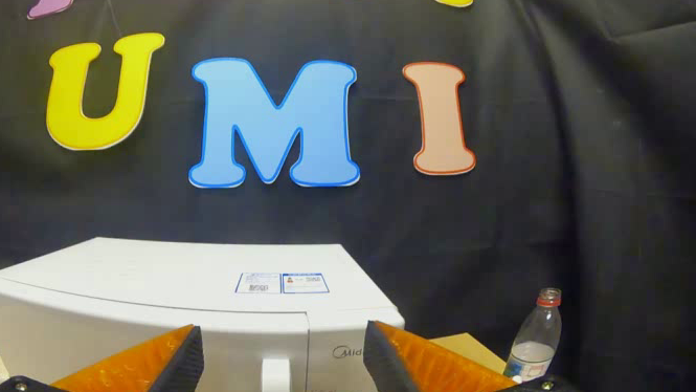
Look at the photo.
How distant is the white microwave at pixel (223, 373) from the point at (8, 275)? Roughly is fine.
9 in.

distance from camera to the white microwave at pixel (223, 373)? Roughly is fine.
8 in.

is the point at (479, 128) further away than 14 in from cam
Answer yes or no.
Yes.

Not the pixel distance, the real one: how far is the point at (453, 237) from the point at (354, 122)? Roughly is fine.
13 in.

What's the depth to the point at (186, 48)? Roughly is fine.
24 in.

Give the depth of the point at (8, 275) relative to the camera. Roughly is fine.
8 in.

